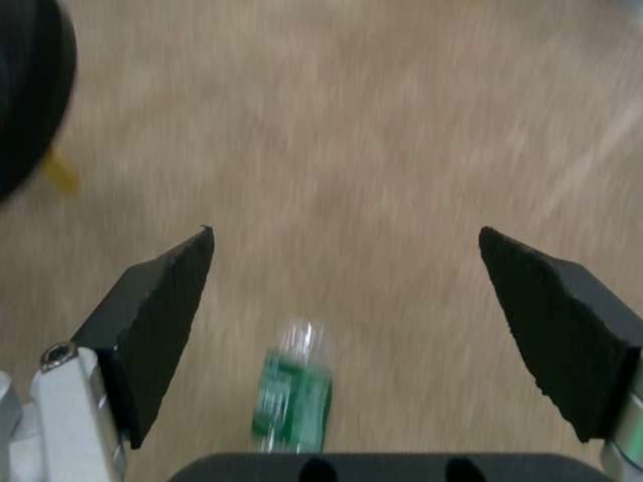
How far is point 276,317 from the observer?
0.366 metres

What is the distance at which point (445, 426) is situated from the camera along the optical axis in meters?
0.301

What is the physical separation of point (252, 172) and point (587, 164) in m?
0.435

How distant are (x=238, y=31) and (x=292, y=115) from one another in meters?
0.226

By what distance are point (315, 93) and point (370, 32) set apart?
150mm

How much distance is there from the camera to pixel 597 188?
0.390 meters

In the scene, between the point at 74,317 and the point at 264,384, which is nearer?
the point at 264,384

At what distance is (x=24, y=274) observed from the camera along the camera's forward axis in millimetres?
422

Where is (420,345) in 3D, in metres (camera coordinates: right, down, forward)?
(0.102, 0.078, 0.336)

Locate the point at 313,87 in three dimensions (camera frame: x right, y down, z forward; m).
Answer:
(-0.014, -0.190, 0.529)

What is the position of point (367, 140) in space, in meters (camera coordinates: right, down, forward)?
(0.065, -0.110, 0.466)

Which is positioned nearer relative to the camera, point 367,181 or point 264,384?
point 264,384

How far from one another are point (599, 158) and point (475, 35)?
244mm

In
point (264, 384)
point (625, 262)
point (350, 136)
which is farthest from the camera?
point (350, 136)

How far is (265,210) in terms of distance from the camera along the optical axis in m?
0.432

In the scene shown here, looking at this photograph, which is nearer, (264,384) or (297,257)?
(264,384)

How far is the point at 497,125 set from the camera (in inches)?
17.73

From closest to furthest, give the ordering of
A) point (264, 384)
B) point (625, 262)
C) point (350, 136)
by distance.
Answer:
point (264, 384), point (625, 262), point (350, 136)

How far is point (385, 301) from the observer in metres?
0.360

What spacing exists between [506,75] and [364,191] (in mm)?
271

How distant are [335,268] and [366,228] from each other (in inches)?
2.17

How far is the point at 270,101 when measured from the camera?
526mm

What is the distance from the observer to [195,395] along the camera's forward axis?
339 mm
